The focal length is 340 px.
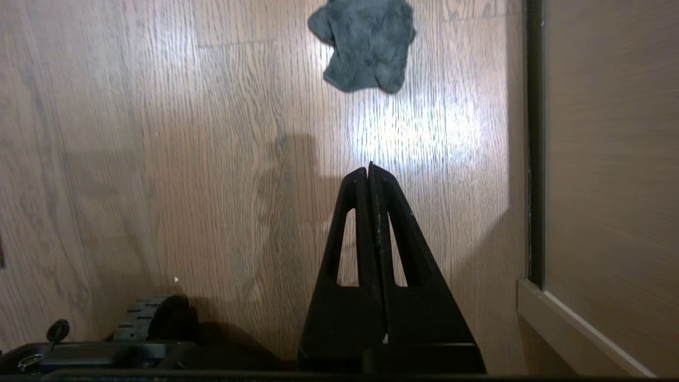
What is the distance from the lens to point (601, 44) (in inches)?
14.05

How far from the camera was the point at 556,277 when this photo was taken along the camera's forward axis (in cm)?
46.6

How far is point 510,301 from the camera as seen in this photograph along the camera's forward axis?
22.74 inches

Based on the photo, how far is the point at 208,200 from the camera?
57.3 centimetres

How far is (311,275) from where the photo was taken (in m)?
0.579

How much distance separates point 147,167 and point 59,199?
17.1 cm

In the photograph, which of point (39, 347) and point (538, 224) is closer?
point (39, 347)

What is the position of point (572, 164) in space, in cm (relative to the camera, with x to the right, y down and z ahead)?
(29.4, -2.7, 41.8)

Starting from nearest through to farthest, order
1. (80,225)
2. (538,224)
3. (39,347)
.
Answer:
1. (39,347)
2. (538,224)
3. (80,225)

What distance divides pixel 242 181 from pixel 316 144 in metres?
0.137

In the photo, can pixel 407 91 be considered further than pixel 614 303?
Yes

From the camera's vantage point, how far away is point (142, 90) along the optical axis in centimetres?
55.6

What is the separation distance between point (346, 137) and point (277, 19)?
0.213 metres

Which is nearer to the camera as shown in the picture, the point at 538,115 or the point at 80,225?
the point at 538,115

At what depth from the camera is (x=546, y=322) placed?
0.472 meters

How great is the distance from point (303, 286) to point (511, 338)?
0.377 meters

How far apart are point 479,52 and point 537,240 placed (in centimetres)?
30.8

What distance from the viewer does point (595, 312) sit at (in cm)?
38.6

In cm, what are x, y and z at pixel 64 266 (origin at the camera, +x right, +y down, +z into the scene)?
(-48.3, 14.2, 60.0)

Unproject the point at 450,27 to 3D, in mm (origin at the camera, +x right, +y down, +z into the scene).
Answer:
(176, -247, 526)

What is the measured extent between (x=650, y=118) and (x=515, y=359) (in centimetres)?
46.9

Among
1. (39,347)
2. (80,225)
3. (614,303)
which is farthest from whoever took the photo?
(80,225)

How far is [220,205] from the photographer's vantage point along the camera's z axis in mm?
573
